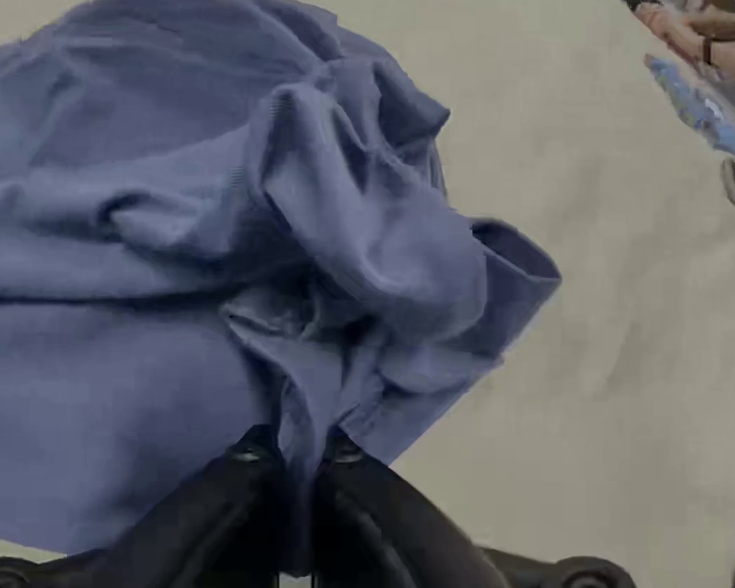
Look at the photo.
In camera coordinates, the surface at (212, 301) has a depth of 109 mm.
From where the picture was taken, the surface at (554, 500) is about 111 mm away.
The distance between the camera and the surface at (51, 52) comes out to 119 mm.
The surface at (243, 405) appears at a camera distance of 102 mm.
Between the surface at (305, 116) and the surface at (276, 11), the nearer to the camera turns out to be the surface at (305, 116).
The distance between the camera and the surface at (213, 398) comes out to 101 mm.
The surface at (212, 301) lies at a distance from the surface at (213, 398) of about 28 mm.
